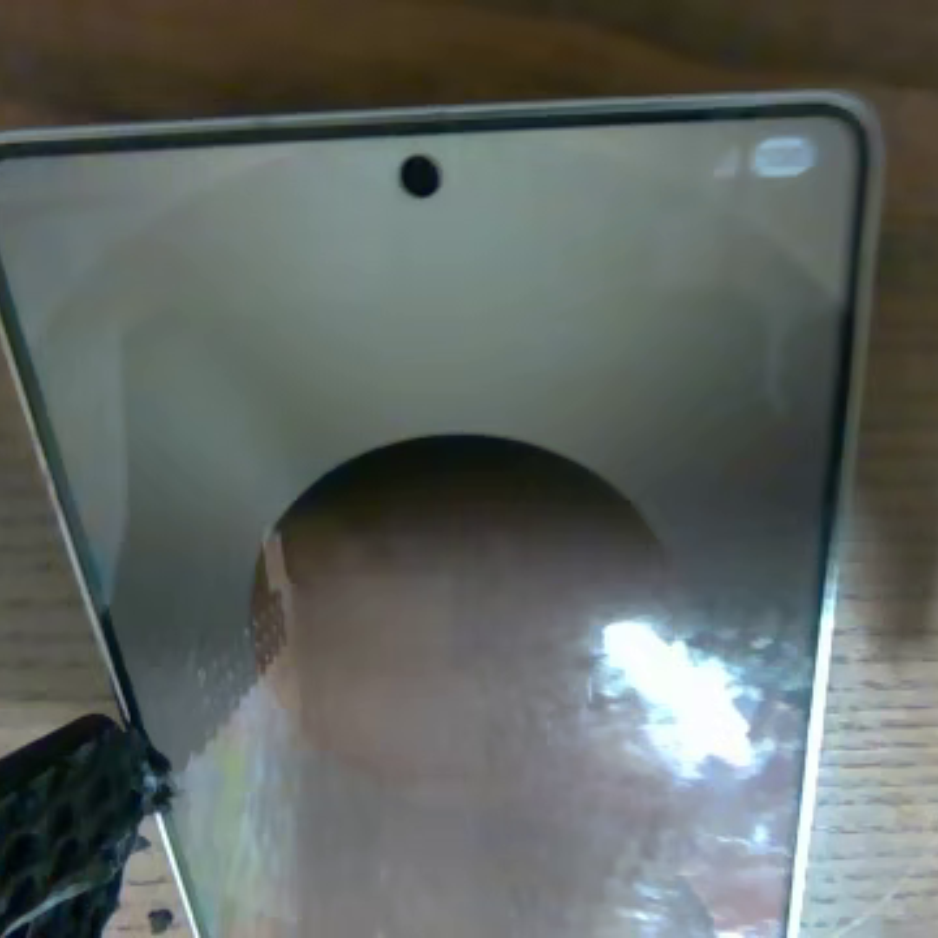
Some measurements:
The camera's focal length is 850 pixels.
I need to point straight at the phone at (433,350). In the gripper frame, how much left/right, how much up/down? left 1.0 cm / up 4.7 cm
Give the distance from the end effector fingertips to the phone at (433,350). 4.9 cm
